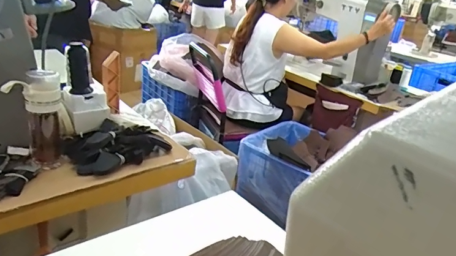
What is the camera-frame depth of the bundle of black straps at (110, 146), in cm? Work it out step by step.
Opposite edges: (72, 163), (157, 130)
Real size parallel to the image plane ≈ 21.7 cm
Size in the image = √((157 - 72)² + (163 - 130)²) = 91 px
Focal length ≈ 360 px
Depth = focal length × real size / size in the image = 360 × 21.7 / 91 = 85.8 cm
